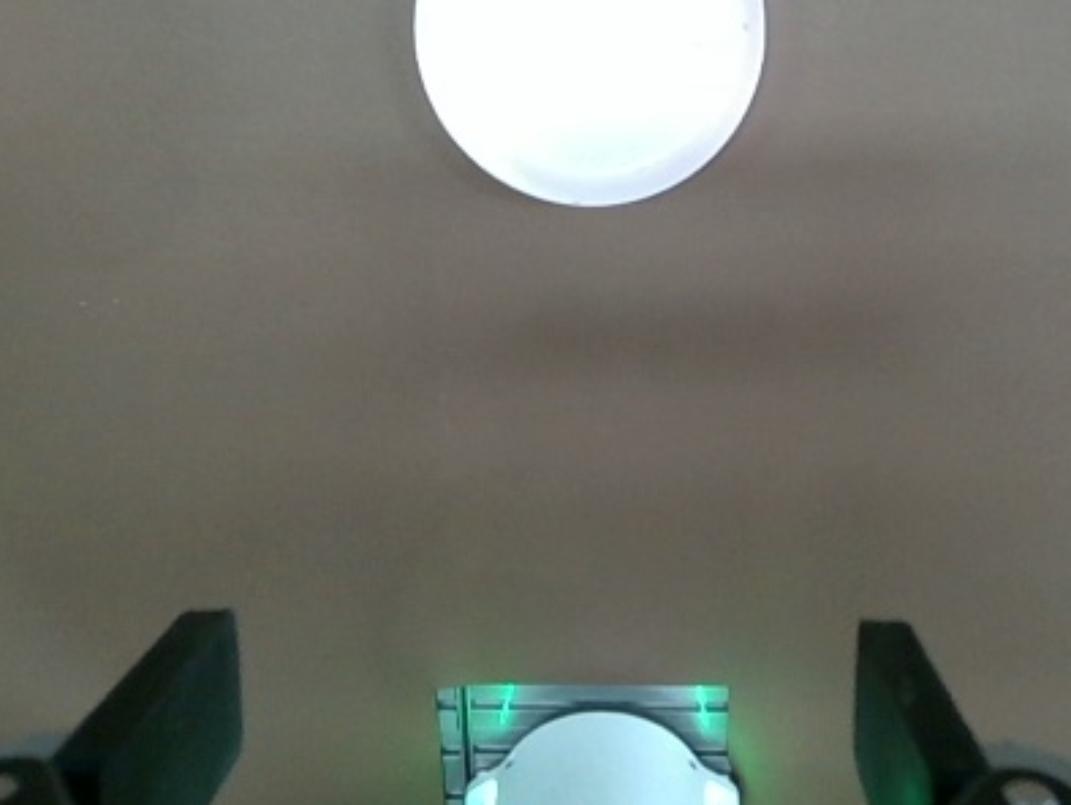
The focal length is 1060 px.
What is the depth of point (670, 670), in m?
0.701
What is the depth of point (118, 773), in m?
0.114
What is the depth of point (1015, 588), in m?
0.678
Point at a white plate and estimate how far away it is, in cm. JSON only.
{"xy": [585, 4], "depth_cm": 56.8}
